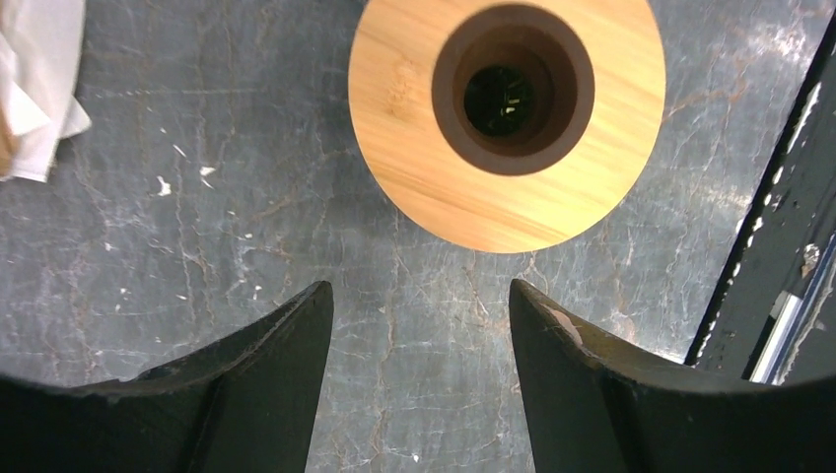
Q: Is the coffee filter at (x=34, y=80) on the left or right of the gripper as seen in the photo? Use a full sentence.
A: To bring the tool in line with the coffee filter at (x=34, y=80), nudge it left.
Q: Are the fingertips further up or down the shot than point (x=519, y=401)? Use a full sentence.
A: The fingertips are further up in the shot.
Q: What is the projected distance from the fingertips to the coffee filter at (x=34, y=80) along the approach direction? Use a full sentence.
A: The forward offset of the coffee filter at (x=34, y=80) from the gripper's fingertips along the gripper's axis is 0.113 m.
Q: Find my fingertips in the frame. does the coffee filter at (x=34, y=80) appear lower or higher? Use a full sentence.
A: In the frame, the coffee filter at (x=34, y=80) appears higher than the fingertips.
